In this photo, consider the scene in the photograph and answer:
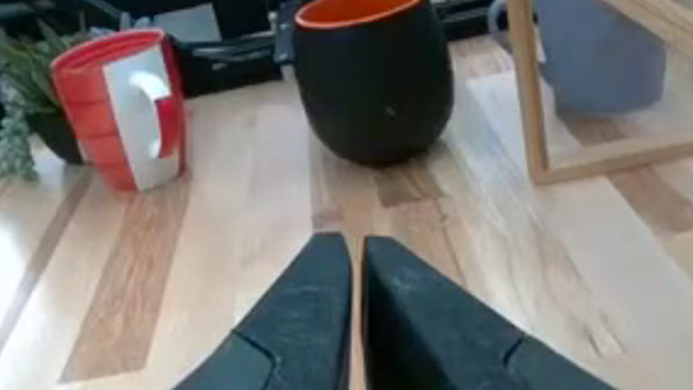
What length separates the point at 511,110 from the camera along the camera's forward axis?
60.2cm

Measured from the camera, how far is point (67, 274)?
1.707ft

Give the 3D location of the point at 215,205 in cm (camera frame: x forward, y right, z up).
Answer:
(56.5, -9.4, -0.8)

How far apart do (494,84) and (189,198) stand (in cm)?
26.6

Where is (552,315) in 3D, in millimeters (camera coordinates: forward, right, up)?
(386, 96, -56)

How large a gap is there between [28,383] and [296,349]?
1.287ft

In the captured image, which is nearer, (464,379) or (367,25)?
(464,379)

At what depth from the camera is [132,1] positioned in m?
1.17

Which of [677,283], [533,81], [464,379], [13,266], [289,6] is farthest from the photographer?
[289,6]

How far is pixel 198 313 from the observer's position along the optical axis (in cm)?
44.8

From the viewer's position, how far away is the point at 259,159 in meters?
0.62

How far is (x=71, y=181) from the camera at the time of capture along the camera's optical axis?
657 mm

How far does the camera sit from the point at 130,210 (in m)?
0.58

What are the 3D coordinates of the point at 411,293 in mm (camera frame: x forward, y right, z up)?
(87, 7, -11)

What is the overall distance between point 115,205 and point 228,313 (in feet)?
0.66

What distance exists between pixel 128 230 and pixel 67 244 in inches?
1.79

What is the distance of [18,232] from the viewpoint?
0.59m

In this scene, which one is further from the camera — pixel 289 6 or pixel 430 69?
pixel 289 6

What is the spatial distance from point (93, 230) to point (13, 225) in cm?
8.5

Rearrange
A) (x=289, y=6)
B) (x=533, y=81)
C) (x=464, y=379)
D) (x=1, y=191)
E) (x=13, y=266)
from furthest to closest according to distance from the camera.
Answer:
1. (x=289, y=6)
2. (x=1, y=191)
3. (x=13, y=266)
4. (x=533, y=81)
5. (x=464, y=379)

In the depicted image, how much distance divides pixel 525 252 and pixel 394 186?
124mm

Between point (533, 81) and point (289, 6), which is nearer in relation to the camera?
point (533, 81)

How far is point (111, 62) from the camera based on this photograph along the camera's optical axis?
60.0cm
